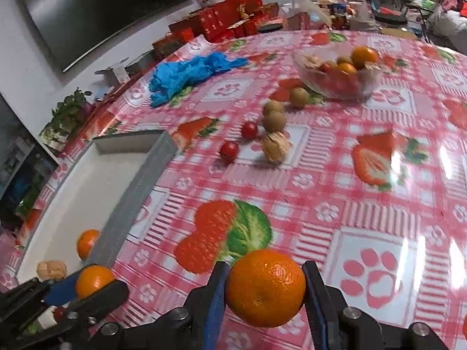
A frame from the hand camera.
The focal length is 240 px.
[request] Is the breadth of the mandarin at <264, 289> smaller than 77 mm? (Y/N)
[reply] Y.
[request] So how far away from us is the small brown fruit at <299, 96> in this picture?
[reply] 271 mm.
